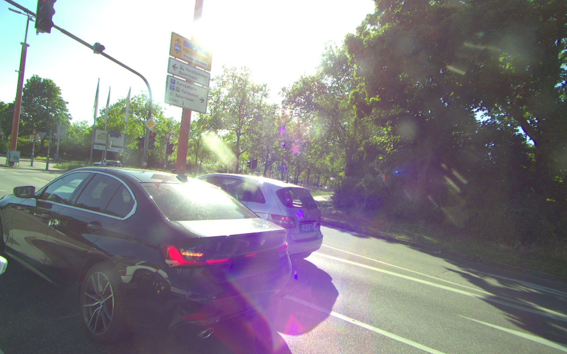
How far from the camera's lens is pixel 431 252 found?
974 centimetres

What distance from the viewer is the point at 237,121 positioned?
126ft

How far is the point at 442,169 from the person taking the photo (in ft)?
54.4

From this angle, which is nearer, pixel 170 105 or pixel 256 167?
pixel 170 105

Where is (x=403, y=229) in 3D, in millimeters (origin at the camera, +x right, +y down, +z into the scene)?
(5165, 2188, 12719)

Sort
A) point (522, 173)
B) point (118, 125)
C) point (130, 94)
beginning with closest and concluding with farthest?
point (522, 173), point (130, 94), point (118, 125)

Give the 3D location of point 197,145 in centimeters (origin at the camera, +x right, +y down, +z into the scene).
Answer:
(-1721, -606, 5948)

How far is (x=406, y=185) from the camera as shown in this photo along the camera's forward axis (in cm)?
1714

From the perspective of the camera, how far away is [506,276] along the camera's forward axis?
7.51m

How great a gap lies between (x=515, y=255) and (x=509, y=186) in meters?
4.39

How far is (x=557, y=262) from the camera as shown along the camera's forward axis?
9.30 metres

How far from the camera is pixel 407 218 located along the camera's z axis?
45.1 ft

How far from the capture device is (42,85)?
179ft

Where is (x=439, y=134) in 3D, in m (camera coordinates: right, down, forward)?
(6.24, -1.63, 11.88)

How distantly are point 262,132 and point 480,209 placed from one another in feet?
93.8

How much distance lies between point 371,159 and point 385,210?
2.69m

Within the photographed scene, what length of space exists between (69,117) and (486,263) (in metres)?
70.0

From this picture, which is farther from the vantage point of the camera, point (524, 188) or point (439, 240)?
point (524, 188)

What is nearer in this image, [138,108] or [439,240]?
[439,240]

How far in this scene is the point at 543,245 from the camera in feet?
33.7

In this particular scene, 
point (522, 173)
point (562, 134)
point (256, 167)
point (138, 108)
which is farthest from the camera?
point (138, 108)

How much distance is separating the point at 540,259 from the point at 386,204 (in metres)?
6.96

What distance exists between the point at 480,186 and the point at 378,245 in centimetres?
626
